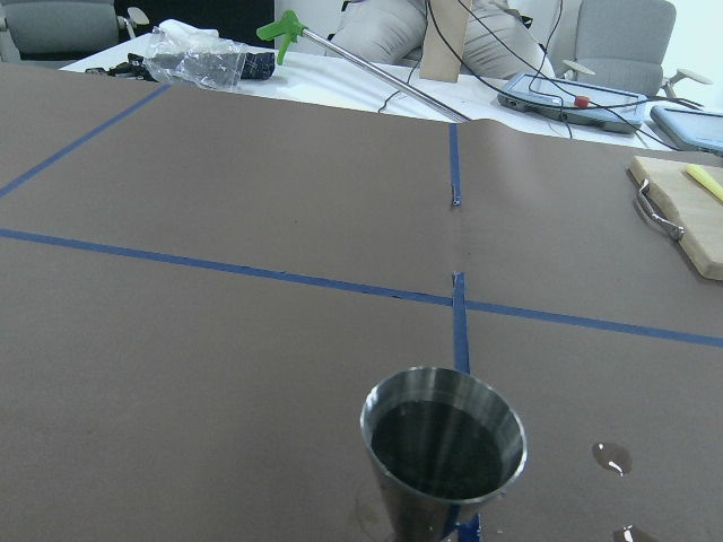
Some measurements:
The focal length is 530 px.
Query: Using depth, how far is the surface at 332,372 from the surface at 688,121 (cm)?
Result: It comes to 110.2 centimeters.
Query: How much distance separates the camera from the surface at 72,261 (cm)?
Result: About 39.0 centimeters from the camera.
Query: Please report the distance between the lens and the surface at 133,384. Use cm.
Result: Maybe 30.1 centimeters.
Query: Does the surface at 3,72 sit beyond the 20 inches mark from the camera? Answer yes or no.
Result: yes
